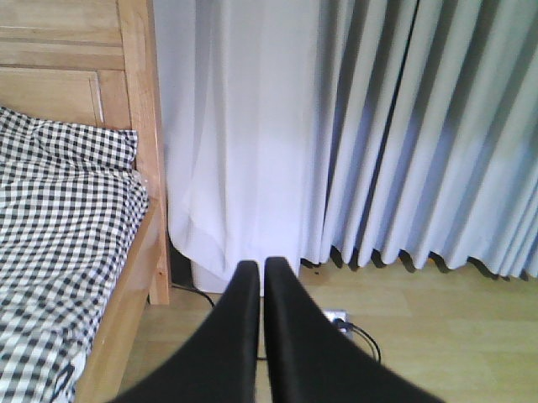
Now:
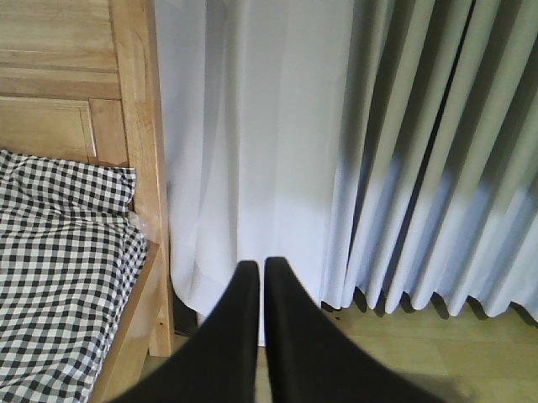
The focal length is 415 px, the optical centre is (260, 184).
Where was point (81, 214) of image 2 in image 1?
[92, 168]
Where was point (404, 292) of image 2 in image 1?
[375, 249]
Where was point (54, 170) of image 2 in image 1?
[68, 132]
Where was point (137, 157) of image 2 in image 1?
[138, 120]
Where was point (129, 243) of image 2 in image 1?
[133, 192]
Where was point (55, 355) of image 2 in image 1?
[82, 263]
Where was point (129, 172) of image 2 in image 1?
[131, 134]
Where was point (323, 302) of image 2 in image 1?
[303, 259]
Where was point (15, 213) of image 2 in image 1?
[38, 164]
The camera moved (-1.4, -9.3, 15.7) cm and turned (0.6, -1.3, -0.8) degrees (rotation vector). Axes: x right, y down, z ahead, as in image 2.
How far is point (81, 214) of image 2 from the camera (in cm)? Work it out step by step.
Same point in image 1: (92, 168)
Lens distortion: small
With the camera's turn undone = (92, 168) rotated by (-0.6, 1.3, 0.8) degrees = (103, 170)
Disparity in y = 170 − 214 = -44 px
Pixels from centre = 170 − 184 = -14 px
Depth = (focal length × move down − pixels from centre × move ahead) ÷ disparity = (415 × (-9.3) − (-14) × 15.7) ÷ (-44) = (-3859.5 − (-219.8)) ÷ (-44) = -3639.7 ÷ (-44) = 82.7 cm
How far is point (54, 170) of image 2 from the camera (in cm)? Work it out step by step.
Same point in image 1: (68, 132)
Lens distortion: small
With the camera's turn undone = (68, 132) rotated by (-0.6, 1.3, 0.8) degrees = (80, 134)
Disparity in y = 134 − 170 = -36 px
Pixels from centre = 134 − 184 = -50 px
Depth = (focal length × move down − pixels from centre × move ahead) ÷ disparity = (415 × (-9.3) − (-50) × 15.7) ÷ (-36) = (-3859.5 − (-785)) ÷ (-36) = -3074.5 ÷ (-36) = 85.4 cm
